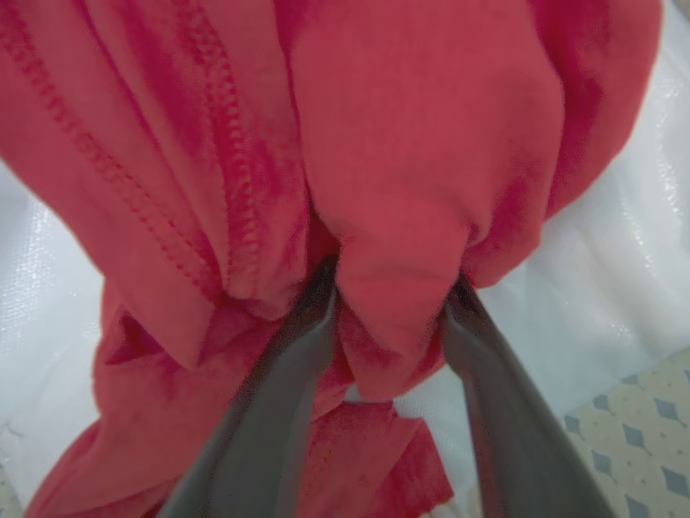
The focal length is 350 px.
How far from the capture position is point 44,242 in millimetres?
121

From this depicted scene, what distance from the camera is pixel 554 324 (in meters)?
0.113

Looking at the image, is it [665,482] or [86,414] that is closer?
[665,482]

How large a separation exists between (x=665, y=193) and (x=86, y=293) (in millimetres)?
189

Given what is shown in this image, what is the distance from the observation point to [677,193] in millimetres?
90

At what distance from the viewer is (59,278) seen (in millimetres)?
125

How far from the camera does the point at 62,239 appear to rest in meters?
0.123

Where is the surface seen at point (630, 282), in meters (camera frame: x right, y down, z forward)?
(0.089, 0.007, 0.101)

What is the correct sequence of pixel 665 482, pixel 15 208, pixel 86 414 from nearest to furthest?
pixel 665 482, pixel 15 208, pixel 86 414

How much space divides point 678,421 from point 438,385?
0.070 metres

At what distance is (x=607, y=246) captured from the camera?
10.1cm

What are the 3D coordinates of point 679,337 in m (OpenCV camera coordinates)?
(0.105, 0.025, 0.099)

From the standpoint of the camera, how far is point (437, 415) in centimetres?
11.9

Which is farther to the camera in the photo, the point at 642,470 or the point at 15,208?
the point at 15,208

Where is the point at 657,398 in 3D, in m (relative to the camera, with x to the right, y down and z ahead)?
(0.097, 0.044, 0.098)

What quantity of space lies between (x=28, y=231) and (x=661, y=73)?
199 millimetres

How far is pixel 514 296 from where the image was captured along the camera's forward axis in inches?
4.49

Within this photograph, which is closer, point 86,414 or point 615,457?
point 615,457

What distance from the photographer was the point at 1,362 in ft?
0.405

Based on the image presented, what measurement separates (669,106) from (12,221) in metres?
0.200

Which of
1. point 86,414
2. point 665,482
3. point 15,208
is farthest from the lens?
point 86,414
